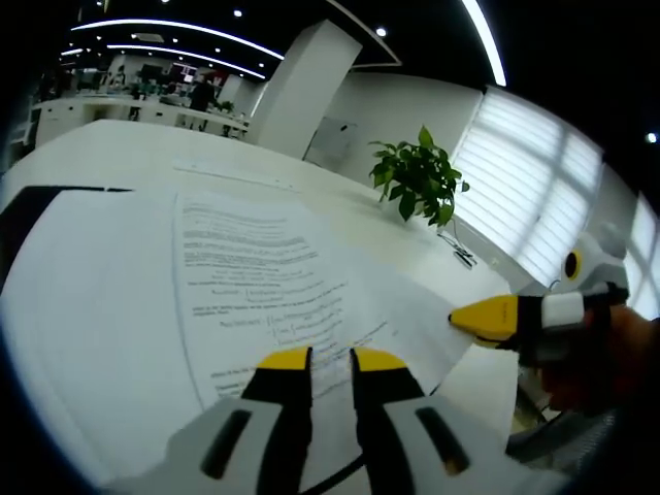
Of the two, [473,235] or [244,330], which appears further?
[473,235]

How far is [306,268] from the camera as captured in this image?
0.211 metres

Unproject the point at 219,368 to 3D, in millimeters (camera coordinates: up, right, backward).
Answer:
(-63, -59, -89)

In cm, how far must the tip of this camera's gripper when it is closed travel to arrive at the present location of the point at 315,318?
4.5

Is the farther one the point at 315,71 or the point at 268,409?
the point at 315,71

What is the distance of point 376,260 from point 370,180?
2.669 metres

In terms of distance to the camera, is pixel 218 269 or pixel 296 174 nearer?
pixel 218 269

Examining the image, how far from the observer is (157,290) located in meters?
0.104

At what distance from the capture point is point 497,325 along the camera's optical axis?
97 mm

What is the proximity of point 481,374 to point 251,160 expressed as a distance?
0.703 metres

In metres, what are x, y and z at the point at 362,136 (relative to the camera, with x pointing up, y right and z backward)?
(1.654, 0.460, -2.933)

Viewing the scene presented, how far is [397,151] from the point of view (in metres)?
0.785

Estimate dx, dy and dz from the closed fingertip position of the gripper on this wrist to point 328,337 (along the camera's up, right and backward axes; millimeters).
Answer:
(-6, -6, -29)

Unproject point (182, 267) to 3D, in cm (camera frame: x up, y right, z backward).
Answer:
(-1.5, -11.0, -13.1)

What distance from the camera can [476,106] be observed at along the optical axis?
175.4 cm

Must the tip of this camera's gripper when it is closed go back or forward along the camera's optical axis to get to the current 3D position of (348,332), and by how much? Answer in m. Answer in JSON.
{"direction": "forward", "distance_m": 0.041}

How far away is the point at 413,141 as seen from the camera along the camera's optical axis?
239.8 centimetres

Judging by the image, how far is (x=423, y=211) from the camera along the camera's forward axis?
2.924 feet

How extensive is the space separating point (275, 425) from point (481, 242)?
235.1 cm

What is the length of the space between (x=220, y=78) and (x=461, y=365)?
742.7 centimetres

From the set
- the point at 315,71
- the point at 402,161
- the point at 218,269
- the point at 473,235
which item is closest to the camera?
the point at 218,269

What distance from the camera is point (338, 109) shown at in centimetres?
329.7

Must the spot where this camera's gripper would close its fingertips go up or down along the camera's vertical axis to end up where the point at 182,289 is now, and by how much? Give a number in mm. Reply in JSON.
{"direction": "up", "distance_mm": 30}

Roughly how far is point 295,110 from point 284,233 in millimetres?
2713

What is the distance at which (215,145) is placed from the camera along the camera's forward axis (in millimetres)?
564

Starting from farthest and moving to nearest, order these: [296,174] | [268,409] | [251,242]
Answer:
[296,174] → [251,242] → [268,409]

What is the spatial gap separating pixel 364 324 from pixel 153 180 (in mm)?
327
